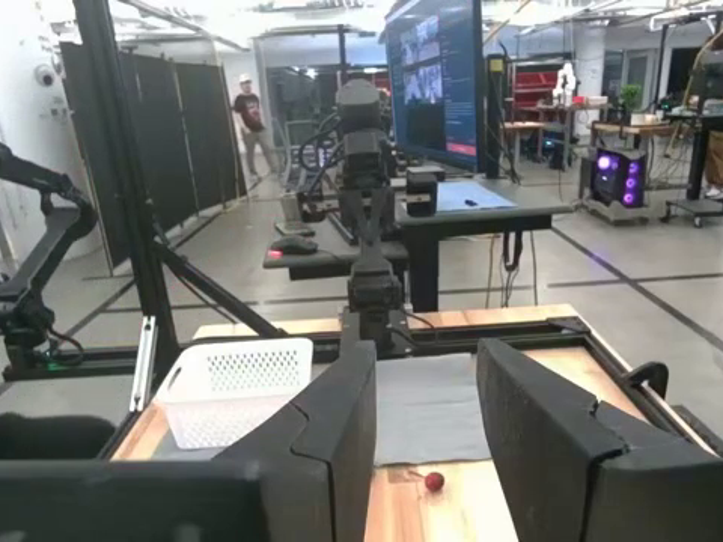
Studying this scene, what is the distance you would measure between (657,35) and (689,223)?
6.530 ft

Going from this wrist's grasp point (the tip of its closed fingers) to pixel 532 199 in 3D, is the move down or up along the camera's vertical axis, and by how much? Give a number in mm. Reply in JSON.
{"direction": "up", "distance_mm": 213}

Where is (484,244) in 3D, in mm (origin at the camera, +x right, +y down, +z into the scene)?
(956, -204, 3753)

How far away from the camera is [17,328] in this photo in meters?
0.81

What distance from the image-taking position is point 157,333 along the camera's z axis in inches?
32.01

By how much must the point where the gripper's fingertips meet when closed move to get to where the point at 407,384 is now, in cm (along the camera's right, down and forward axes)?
(5.7, 15.8, 64.7)

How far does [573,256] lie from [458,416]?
3434 mm

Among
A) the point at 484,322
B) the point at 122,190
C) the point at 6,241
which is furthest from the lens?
the point at 6,241

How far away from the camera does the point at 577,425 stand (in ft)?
0.22

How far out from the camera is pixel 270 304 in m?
3.16

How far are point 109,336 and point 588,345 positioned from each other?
2689 mm

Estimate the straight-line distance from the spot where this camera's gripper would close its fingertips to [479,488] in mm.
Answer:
518

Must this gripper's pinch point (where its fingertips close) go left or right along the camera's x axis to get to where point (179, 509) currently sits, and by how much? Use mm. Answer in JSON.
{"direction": "left", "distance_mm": 28}

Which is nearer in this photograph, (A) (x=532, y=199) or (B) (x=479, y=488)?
(B) (x=479, y=488)

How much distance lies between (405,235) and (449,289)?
190.6cm

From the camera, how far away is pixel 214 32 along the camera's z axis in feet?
14.86

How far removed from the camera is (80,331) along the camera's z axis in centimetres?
287.3

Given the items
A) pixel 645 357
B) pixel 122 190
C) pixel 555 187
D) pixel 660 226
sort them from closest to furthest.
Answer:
pixel 122 190, pixel 645 357, pixel 660 226, pixel 555 187

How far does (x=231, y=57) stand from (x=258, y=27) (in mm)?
385

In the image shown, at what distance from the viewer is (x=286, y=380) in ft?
2.50

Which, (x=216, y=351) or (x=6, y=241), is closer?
(x=216, y=351)

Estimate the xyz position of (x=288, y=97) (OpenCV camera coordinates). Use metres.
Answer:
(-0.675, -1.618, 4.569)

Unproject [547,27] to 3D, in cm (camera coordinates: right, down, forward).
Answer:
(187.4, -244.7, 480.9)

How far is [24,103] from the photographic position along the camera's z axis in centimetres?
357.3

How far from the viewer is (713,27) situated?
462.6 cm

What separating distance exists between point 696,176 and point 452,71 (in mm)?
4542

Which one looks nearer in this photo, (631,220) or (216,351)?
(216,351)
